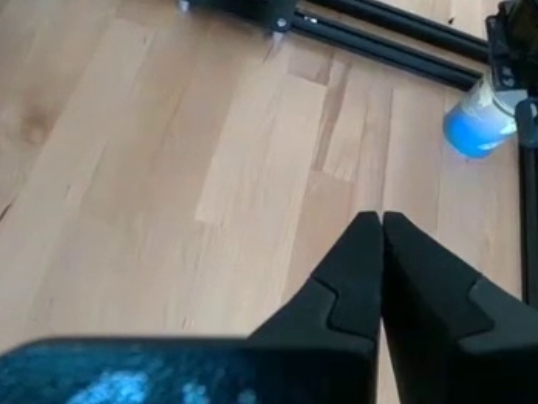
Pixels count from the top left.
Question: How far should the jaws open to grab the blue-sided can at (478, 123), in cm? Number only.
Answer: 6

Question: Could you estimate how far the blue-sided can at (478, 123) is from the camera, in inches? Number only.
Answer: 20

